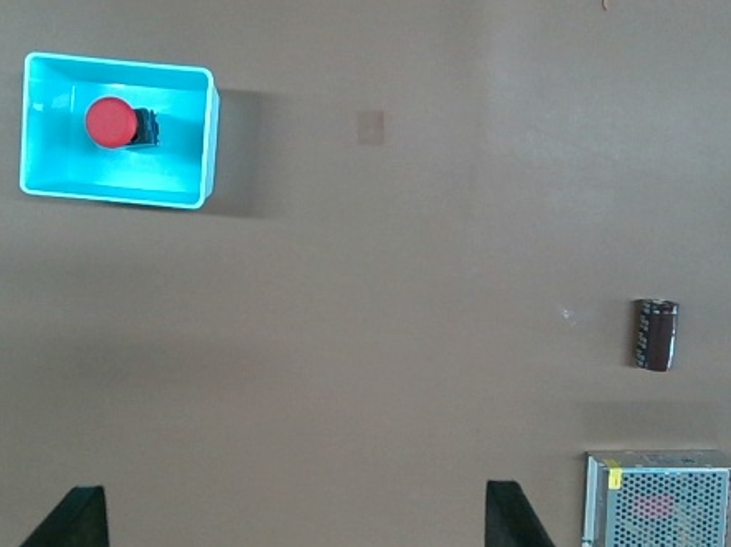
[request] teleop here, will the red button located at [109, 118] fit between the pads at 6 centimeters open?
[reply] Yes
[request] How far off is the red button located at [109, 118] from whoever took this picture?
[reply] About 48.1 centimeters
